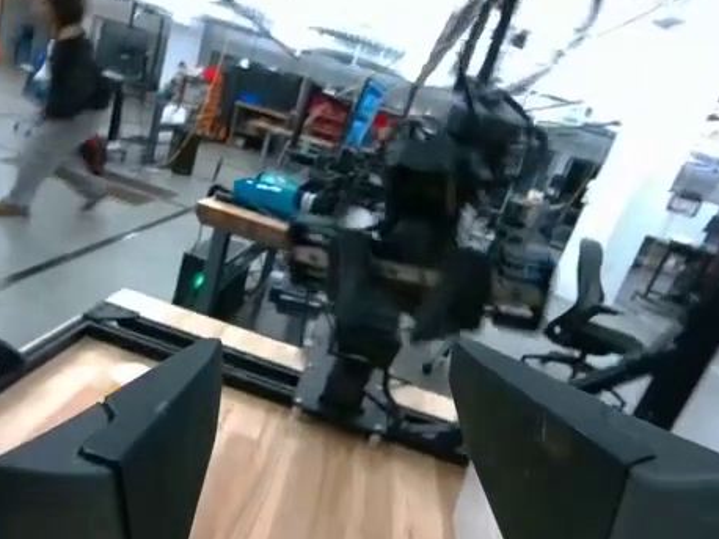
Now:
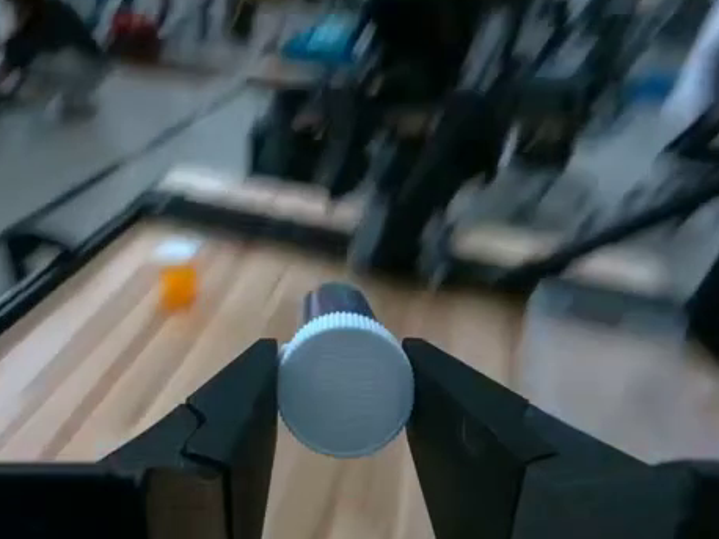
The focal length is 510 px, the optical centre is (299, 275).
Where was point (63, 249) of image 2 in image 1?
[11, 355]
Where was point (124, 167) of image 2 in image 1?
[48, 270]
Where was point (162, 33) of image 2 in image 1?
[109, 149]
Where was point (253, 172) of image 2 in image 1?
[184, 295]
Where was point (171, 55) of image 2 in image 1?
[114, 172]
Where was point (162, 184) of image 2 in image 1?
[111, 301]
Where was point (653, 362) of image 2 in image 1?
hidden
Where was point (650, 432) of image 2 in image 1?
out of view
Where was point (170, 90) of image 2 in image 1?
[107, 203]
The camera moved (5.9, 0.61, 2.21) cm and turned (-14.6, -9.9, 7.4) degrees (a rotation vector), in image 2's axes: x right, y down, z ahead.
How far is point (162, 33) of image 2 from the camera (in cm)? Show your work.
Same point in image 1: (109, 149)
Lens distortion: small
Without the rotation = (109, 149) rotated by (14.6, 9.9, -7.4) degrees = (168, 32)
Shift in x = 168 - 162 = 6 px, too small to triangulate
Estimated depth ≈ 505.2 cm
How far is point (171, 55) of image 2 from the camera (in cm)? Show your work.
Same point in image 1: (114, 172)
Lens distortion: small
Without the rotation = (114, 172) rotated by (14.6, 9.9, -7.4) degrees = (178, 56)
Shift in x = 178 - 171 = 7 px, too small to triangulate
Estimated depth ≈ 499.2 cm
